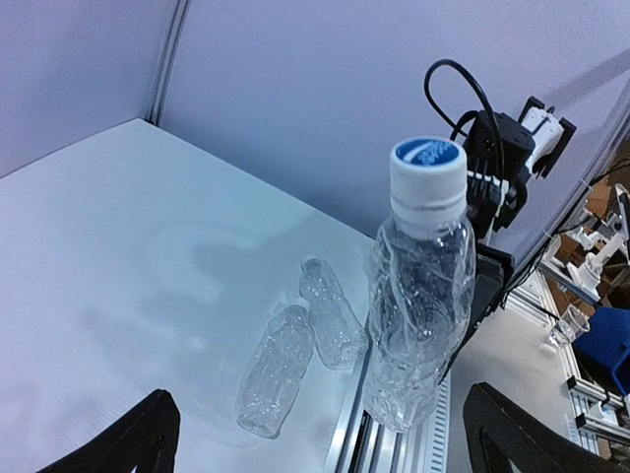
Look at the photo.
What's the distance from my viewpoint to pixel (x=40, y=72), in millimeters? 398 millimeters
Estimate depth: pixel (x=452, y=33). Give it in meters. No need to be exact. 0.54 meters
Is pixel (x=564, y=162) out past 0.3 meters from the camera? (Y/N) Y
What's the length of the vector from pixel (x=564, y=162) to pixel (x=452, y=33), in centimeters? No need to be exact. 37 centimeters
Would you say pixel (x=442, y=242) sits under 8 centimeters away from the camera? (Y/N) N
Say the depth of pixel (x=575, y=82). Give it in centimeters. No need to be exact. 50 centimeters
